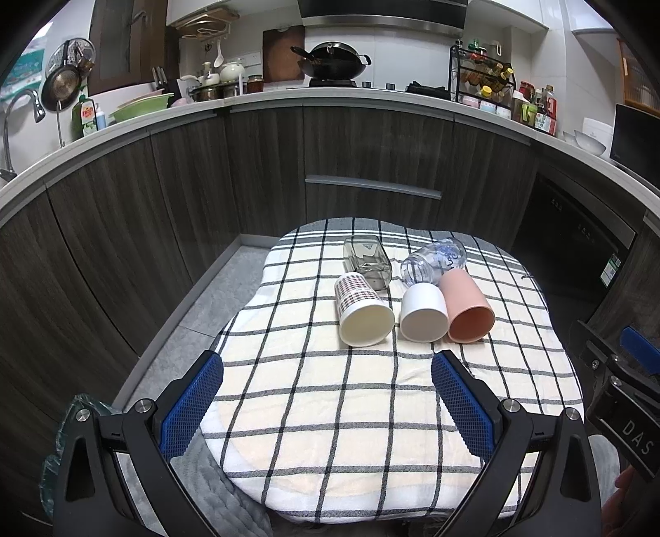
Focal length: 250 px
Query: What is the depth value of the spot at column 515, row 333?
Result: Approximately 339 mm.
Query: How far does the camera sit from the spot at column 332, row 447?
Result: Depth: 229 mm.
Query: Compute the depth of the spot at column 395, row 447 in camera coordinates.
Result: Around 226 mm.
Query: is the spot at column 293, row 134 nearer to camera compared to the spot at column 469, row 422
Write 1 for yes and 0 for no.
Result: 0
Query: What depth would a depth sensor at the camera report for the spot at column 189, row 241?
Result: Depth: 931 mm.
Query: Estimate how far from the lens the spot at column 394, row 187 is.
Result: Looks like 985 mm.
